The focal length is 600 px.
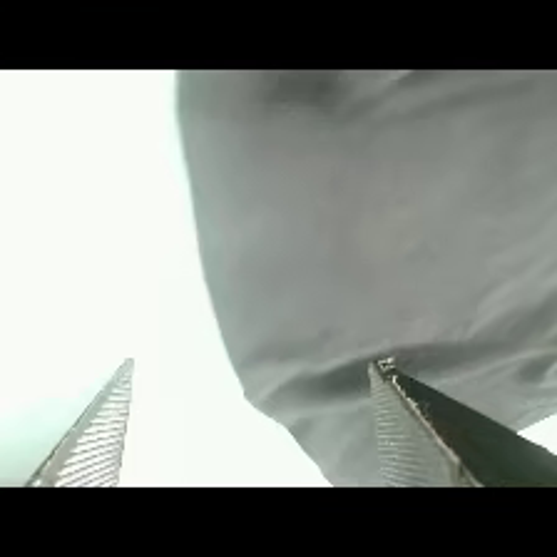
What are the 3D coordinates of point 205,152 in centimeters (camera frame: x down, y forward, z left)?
(-4.6, 20.1, 1.8)

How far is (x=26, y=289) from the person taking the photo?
0.207 metres

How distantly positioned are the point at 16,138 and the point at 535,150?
203mm

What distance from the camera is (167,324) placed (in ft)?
0.785

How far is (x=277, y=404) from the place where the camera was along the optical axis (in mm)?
297

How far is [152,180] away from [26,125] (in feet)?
0.138

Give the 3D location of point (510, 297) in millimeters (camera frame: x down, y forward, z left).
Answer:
(5, 311, -131)

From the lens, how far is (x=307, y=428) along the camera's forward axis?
1.052 ft

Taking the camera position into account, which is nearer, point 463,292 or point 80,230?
point 80,230

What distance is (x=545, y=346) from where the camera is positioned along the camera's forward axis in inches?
13.90

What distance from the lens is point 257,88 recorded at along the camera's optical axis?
19.4 cm

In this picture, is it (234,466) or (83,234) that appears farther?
(234,466)

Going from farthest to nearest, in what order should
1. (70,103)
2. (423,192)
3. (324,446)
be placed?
(324,446) → (423,192) → (70,103)

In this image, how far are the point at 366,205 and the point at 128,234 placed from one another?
0.310 ft

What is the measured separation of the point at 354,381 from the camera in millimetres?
308

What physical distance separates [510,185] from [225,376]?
0.497 feet

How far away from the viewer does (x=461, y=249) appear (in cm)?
27.4

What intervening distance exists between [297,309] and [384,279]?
1.68 inches

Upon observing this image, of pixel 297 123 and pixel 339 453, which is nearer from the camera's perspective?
pixel 297 123

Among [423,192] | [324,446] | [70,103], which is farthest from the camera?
[324,446]

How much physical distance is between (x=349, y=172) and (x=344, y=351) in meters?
0.098

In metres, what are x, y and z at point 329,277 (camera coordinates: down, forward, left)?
(-0.005, 0.254, -0.030)

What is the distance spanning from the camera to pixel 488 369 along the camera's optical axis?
34.6cm
